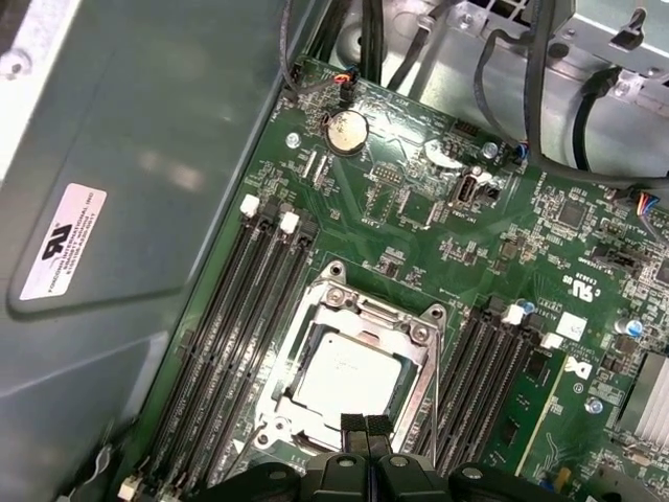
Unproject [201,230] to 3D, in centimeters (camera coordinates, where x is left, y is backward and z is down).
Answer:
(6.3, -19.4, -1.2)

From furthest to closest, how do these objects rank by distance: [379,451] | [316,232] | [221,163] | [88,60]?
[316,232], [221,163], [379,451], [88,60]

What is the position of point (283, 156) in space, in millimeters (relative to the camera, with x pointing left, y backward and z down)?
(26, -212, -51)

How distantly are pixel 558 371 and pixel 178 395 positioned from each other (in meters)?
0.186

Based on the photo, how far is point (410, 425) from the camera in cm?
20.9

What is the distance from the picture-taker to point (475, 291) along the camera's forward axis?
0.691ft

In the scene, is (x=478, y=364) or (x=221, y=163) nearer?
(x=221, y=163)

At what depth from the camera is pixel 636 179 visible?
20.1 cm

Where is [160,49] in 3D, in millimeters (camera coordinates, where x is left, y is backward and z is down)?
(45, -106, -54)

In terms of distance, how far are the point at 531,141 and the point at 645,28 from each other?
5.9 centimetres

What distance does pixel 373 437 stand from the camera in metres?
0.127

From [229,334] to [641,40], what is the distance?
20.1 cm

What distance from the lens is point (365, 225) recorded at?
0.211 metres

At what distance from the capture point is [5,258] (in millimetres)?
85

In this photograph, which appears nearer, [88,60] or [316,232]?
[88,60]

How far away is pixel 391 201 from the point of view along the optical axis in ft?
0.694

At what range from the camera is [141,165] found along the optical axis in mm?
122

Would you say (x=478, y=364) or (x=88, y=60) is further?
(x=478, y=364)

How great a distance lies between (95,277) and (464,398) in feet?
0.569

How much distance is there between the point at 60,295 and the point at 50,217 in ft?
0.087

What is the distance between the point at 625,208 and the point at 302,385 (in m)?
0.188

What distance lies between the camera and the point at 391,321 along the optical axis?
20.4 cm

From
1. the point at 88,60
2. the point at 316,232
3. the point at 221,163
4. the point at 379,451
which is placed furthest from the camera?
the point at 316,232
